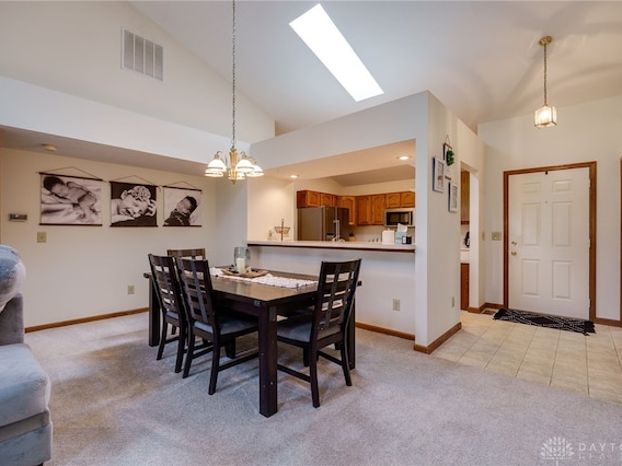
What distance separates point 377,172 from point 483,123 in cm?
204

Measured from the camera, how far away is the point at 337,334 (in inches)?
92.2

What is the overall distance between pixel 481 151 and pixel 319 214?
8.74 feet

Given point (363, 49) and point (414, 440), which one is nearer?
point (414, 440)

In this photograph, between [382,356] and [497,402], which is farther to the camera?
[382,356]

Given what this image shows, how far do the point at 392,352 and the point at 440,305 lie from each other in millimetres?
735

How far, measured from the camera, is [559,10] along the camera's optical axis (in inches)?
112

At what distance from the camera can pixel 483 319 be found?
4156 millimetres

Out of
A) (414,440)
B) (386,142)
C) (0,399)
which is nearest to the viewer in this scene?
(0,399)

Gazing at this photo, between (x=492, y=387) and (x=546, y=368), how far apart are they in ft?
2.45

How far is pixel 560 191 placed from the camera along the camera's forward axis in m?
4.26

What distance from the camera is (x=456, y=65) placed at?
3722 mm

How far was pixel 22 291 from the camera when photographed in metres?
3.67

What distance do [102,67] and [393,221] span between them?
16.6 ft

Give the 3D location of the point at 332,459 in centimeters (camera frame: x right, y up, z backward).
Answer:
(11, -114, -161)

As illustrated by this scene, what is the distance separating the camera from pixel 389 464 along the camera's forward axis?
5.19 feet

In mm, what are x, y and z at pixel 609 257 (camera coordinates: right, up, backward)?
(3672, -303, -3933)

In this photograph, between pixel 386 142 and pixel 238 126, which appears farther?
pixel 238 126

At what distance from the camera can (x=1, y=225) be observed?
11.2 ft

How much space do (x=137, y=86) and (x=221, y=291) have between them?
118 inches

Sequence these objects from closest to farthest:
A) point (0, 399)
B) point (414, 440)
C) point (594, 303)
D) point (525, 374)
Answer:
point (0, 399), point (414, 440), point (525, 374), point (594, 303)

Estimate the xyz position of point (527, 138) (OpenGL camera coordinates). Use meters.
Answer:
(3.01, 1.32, -4.45)

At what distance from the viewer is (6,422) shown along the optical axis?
4.29ft
